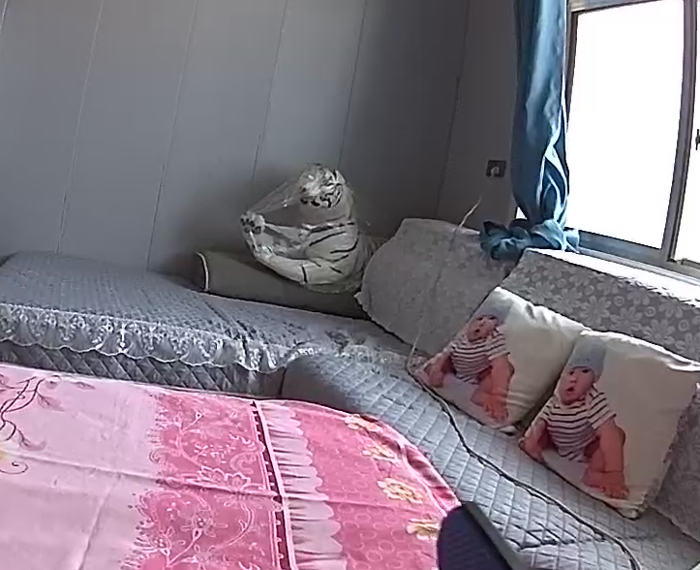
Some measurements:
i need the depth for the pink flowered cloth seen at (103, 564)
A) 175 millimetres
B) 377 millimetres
B)
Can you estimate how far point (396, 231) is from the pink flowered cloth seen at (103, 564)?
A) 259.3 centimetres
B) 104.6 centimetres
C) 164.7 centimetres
A)
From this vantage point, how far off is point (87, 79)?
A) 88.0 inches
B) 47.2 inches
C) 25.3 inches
A)
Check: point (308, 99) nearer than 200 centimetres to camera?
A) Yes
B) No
B)
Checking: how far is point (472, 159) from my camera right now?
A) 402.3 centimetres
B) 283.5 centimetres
B)
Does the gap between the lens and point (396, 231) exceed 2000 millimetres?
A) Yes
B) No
A)
